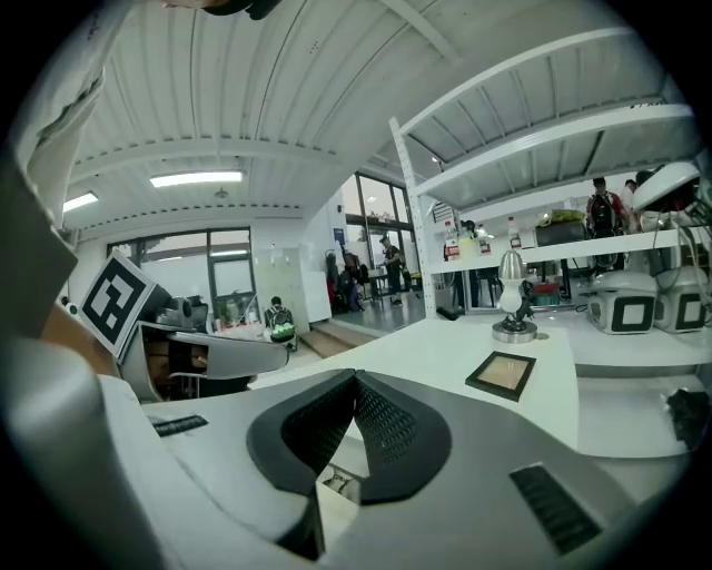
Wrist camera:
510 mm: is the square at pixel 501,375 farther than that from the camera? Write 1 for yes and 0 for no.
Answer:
0
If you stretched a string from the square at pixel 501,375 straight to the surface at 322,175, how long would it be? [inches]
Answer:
124.6 in
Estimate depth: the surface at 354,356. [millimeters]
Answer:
509 mm
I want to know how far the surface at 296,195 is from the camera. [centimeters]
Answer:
300.3 cm
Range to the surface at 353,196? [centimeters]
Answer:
469.7 cm
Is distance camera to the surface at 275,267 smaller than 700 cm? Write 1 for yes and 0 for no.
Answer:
1
